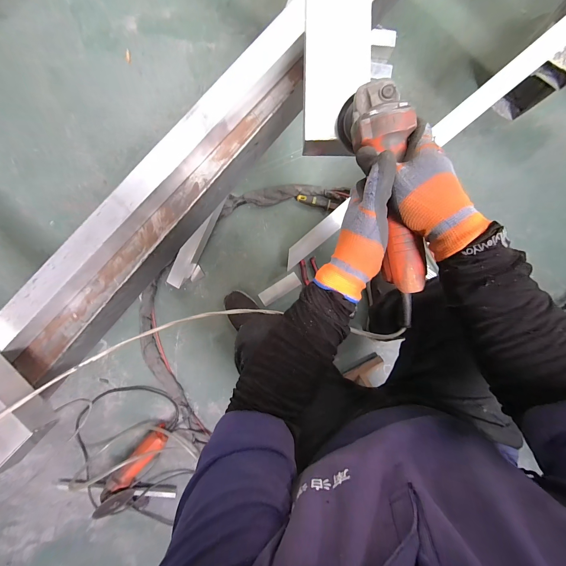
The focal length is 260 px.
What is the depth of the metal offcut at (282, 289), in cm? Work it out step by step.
Endpoints: (260, 301), (298, 277)
Actual size: about 15.5 cm
Apparent size = sqrt((298 - 260)^2 + (301 - 277)^2) = 45 px
Depth = focal length * actual size / apparent size = 260 * 15.5 / 45 = 89.6 cm
